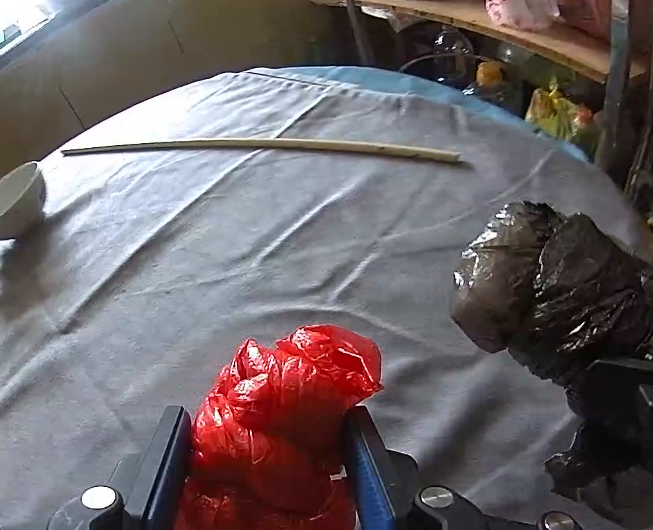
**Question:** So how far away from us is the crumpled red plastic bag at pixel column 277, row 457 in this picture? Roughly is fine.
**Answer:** 96 millimeters

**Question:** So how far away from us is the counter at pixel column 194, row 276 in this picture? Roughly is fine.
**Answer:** 312 millimeters

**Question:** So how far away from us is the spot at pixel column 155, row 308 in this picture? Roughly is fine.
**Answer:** 300 millimeters

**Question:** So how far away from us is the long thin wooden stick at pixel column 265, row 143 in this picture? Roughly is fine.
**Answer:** 412 millimeters

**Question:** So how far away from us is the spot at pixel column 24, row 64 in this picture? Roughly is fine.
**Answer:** 1025 millimeters

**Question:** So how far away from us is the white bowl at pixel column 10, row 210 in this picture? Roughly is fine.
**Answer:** 373 millimeters

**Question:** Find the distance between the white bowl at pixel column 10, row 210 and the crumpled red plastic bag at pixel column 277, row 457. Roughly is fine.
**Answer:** 447 millimeters

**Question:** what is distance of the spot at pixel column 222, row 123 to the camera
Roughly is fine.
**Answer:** 472 millimeters

